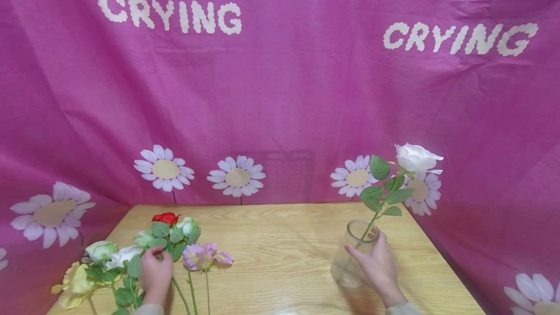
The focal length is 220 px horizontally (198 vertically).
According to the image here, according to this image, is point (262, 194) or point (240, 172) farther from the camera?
point (262, 194)

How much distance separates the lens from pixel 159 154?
0.658 metres

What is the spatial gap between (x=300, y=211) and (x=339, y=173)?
0.202m

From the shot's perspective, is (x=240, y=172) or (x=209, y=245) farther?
(x=240, y=172)

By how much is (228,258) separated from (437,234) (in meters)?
0.618

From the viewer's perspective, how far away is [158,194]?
0.745m

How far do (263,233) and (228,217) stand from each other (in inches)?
5.40

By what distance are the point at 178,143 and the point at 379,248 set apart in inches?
22.10

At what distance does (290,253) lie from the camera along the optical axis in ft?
2.078

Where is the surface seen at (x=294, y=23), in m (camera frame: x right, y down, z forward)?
(0.040, -0.329, 0.482)

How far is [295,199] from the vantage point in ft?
2.630

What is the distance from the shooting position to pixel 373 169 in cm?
43.9

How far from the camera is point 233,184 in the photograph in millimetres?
727

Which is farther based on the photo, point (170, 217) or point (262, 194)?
point (262, 194)

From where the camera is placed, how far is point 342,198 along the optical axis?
80.0 cm

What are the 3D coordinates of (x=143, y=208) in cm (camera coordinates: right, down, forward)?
(-47.2, 20.0, 77.9)

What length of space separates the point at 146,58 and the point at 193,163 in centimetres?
31.6

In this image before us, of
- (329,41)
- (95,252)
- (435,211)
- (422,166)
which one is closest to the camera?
(422,166)

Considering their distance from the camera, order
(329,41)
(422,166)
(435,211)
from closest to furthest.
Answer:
1. (422,166)
2. (329,41)
3. (435,211)

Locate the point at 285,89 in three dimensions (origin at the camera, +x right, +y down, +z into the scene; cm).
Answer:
(2.3, -19.6, 57.0)

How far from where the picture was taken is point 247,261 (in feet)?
1.984

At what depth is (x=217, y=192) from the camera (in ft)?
2.481

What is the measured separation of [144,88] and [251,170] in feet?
1.235
